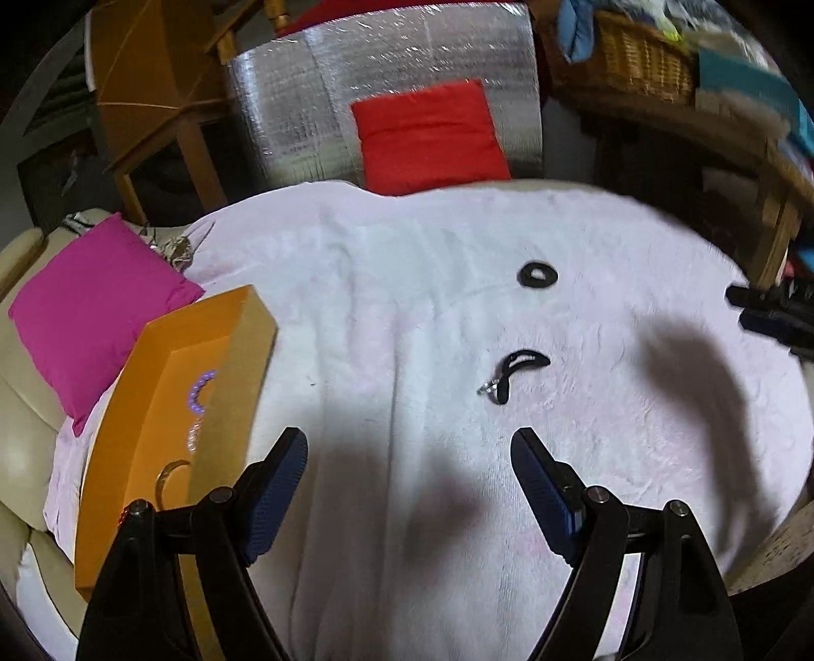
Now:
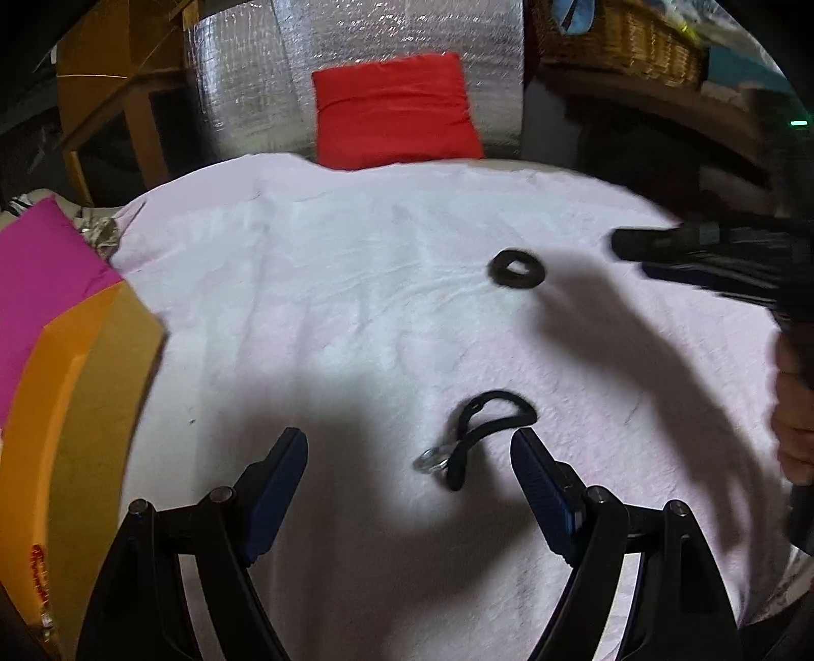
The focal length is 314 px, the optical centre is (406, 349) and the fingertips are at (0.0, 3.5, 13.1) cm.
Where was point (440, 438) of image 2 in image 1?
[492, 377]
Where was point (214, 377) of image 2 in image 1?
[329, 353]
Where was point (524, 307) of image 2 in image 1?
[543, 300]
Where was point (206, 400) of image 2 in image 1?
[325, 368]
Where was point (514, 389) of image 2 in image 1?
[536, 349]
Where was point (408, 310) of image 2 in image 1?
[466, 305]
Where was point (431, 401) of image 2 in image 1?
[485, 357]
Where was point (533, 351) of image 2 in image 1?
[548, 325]
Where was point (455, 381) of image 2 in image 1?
[499, 346]
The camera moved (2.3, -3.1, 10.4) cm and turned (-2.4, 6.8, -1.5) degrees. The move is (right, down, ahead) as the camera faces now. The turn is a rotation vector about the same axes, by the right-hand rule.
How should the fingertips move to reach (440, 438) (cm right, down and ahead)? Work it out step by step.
In image 1: (492, 377)
Lens distortion: small
Without the rotation = (492, 377) rotated by (2.4, -6.8, 1.5) degrees = (452, 365)
Parallax in y = 365 - 438 = -73 px
Pixels from centre = 365 - 349 = 16 px
Depth = (focal length * move down - pixels from centre * move ahead) / parallax = (314 * (-3.1) - 16 * 10.4) / (-73) = (-973.4 - 166.4) / (-73) = -1139.8 / (-73) = 15.6 cm
Right of the camera ≈ 1.8 cm
Down from the camera ≈ 4.6 cm
From the fingertips = (right, down, depth) - fingertips = (1.8, 4.6, 15.6) - (0.0, 3.5, 13.1) = (1.8, 1.1, 2.5) cm
Between the fingers? no
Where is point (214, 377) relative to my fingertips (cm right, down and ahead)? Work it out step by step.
In image 1: (329, 353)
Lens distortion: too large to triangulate
Estimated depth ≈ 19.1 cm
Right of the camera ≈ -13.5 cm
Down from the camera ≈ 2.0 cm
From the fingertips = (right, down, depth) - fingertips = (-13.5, 2.0, 19.1) - (0.0, 3.5, 13.1) = (-13.5, -1.5, 6.0) cm
Between the fingers? no
